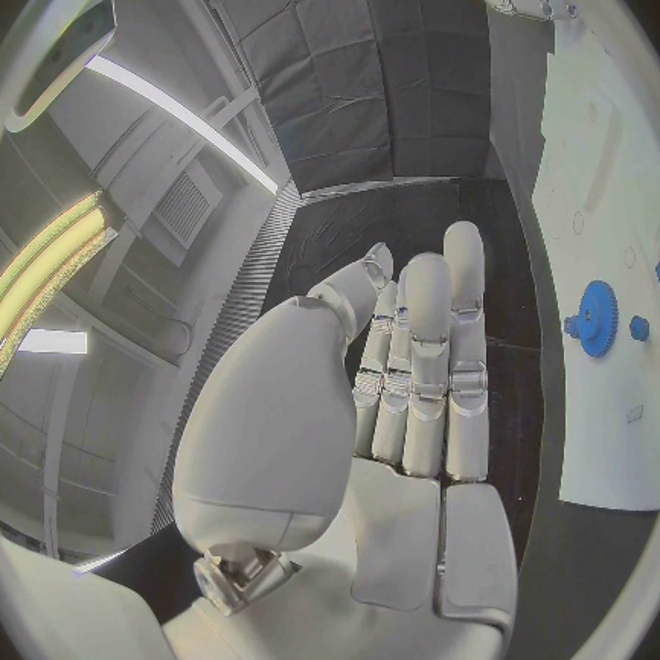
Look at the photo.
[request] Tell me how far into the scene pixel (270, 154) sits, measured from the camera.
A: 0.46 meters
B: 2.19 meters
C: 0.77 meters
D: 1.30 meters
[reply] B
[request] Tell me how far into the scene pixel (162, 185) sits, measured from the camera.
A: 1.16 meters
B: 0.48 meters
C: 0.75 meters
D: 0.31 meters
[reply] A
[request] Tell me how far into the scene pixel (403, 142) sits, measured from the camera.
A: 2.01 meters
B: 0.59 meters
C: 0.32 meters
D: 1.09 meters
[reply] D
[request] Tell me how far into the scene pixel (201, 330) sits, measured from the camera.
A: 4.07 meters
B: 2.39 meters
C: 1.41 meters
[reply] C
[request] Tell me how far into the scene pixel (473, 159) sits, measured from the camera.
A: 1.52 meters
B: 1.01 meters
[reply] B
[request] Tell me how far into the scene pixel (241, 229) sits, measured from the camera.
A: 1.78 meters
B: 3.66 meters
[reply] A
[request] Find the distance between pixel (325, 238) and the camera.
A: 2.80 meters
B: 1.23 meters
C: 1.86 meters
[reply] B
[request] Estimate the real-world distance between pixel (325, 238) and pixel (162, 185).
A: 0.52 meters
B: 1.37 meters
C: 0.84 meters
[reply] B
